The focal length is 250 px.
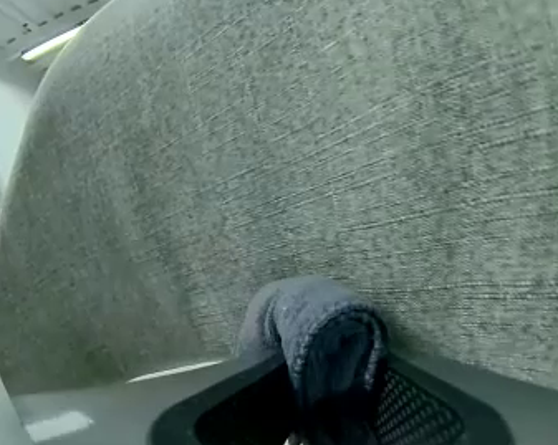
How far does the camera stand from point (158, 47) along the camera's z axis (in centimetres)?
12.4

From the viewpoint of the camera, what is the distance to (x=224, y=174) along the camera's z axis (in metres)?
0.128

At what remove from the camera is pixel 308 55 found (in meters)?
0.090

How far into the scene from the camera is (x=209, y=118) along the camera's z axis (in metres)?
0.124

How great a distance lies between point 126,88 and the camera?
13.6 centimetres

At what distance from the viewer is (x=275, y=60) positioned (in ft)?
0.323

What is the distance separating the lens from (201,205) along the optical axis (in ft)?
0.468

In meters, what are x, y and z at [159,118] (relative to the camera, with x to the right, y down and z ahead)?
(-0.071, -0.060, 0.140)

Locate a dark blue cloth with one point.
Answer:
(317,333)

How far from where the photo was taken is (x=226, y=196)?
13.1 centimetres
